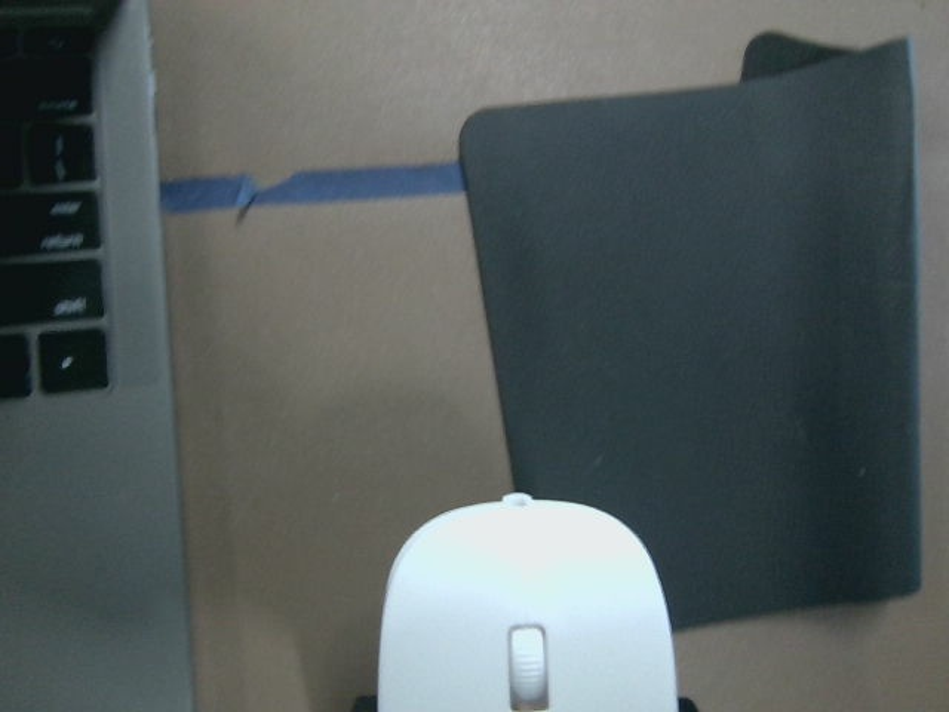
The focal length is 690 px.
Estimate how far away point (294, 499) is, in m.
0.194
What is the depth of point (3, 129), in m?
0.185
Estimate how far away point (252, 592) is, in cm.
19.0
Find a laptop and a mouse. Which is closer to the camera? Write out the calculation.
Laptop: at (94, 592), depth ≈ 18.1 cm
Mouse: at (525, 604), depth ≈ 13.3 cm
Compare the depths: 13.3 < 18.1
Answer: mouse
